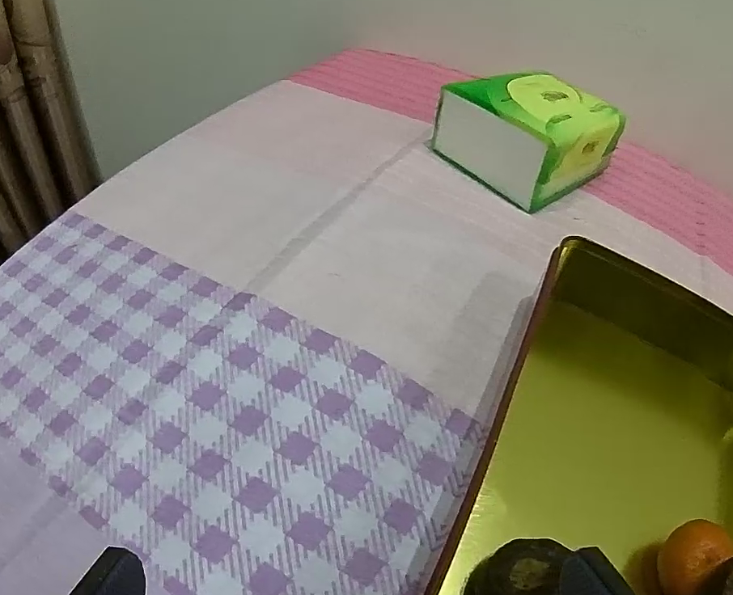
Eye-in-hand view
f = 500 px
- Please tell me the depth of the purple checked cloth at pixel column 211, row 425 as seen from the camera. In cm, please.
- It's roughly 20 centimetres from the lens.
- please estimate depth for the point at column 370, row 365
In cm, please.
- About 23 centimetres.
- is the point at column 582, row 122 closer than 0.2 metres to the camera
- nope
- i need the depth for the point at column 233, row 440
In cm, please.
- That's 20 centimetres.
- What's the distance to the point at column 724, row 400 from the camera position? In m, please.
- 0.24 metres, roughly.
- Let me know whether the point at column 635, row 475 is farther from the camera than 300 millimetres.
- nope
